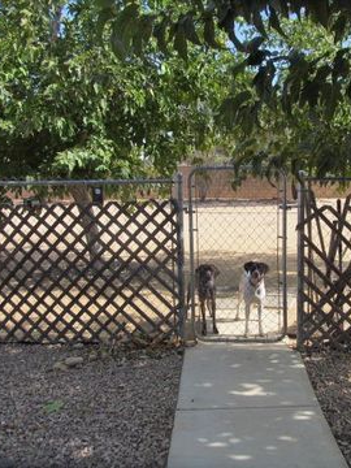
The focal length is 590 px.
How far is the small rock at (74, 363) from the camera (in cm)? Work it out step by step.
Endpoints: (63, 363), (83, 361)
Physical size ≈ 18.0 cm
Size in the image = √((83 − 63)² + (363 − 361)²) = 20 px
Depth = focal length × physical size ÷ size in the image = 590 × 18.0 ÷ 20 = 531.0 cm
